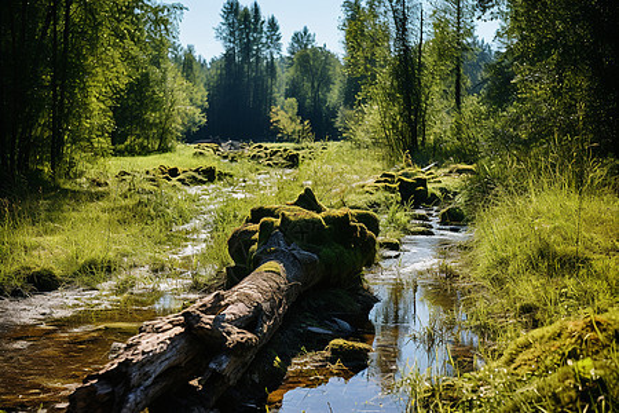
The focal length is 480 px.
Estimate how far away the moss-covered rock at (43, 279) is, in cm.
535.2
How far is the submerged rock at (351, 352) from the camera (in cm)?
354.5
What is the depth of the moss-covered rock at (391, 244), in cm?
722.7
